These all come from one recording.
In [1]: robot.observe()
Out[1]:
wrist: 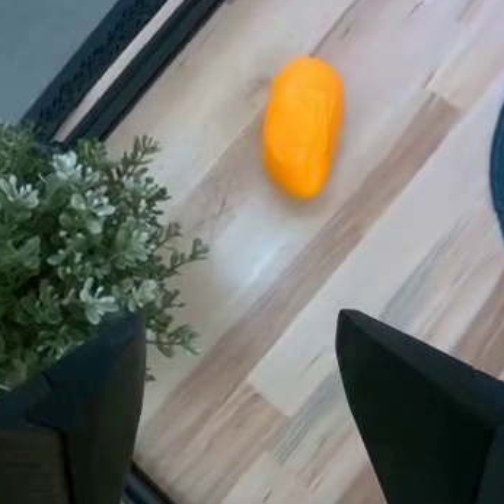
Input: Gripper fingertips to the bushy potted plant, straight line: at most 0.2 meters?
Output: Yep
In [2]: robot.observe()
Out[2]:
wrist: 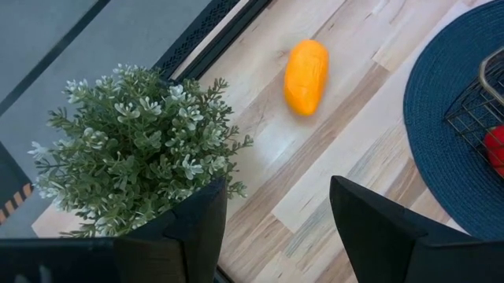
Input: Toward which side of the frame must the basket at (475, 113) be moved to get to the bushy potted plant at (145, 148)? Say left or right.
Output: left
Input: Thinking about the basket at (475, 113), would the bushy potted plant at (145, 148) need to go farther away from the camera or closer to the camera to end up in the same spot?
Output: farther
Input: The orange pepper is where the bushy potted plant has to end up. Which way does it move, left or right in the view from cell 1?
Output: right
